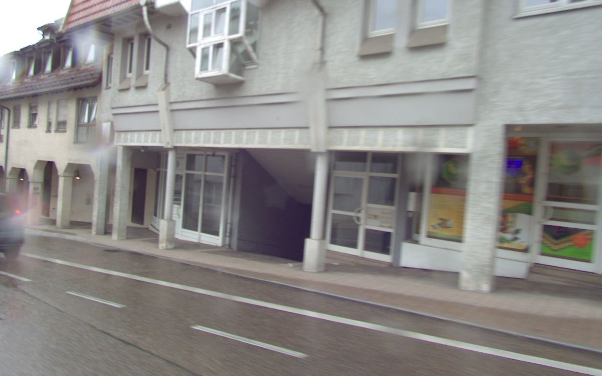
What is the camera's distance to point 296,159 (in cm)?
1314

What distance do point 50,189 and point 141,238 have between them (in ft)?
49.8

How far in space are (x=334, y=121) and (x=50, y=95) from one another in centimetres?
1706

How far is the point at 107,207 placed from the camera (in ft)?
57.1

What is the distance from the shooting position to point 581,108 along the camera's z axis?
6.87m

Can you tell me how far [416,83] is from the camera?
815cm

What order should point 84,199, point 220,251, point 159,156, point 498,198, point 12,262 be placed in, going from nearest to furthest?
point 498,198, point 12,262, point 220,251, point 159,156, point 84,199

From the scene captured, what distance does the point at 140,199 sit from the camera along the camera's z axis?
20.3m

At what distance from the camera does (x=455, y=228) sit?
9.88 metres

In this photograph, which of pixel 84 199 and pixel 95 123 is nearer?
pixel 95 123

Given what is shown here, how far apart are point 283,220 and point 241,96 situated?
238 inches

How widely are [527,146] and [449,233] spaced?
7.78 feet

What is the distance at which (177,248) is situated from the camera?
12.9 meters

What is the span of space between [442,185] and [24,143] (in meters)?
21.6

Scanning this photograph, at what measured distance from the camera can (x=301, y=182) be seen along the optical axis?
14.5m

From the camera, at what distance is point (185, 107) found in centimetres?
1206

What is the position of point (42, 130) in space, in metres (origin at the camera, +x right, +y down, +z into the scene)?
(-12.98, -2.83, 20.58)

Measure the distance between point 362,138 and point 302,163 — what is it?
4444 millimetres

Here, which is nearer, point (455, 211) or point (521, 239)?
point (521, 239)

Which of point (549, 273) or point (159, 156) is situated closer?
point (549, 273)

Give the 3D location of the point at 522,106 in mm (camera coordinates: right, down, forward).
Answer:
(3581, -1291, 7311)

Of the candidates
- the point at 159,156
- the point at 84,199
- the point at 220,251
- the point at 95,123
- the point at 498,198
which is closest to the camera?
the point at 498,198

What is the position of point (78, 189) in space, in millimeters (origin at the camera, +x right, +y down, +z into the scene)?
(-13063, 91, 24205)
